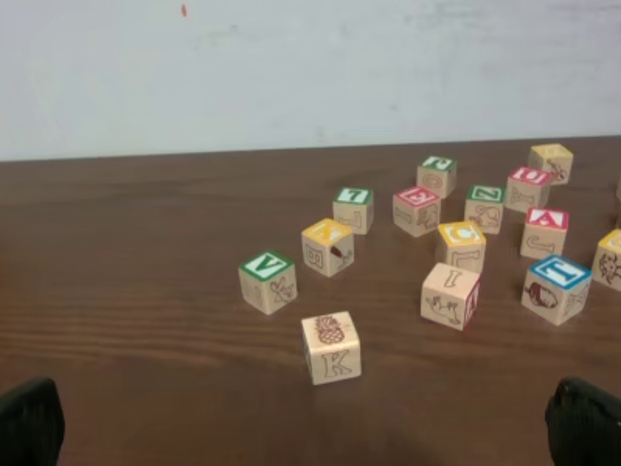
**Bucketing x into two bins where bin 0 is the right half, which does the pale yellow block seen at (460, 250) fall in, column 1 or column 0? Answer in JSON.**
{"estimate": "column 0"}

**If the arm must stay on the far side of the plain wooden cube seen at (333, 348) from the pale yellow block seen at (460, 250), which side of the plain wooden cube seen at (333, 348) should it be on, left or right? Answer in JSON.**
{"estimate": "left"}

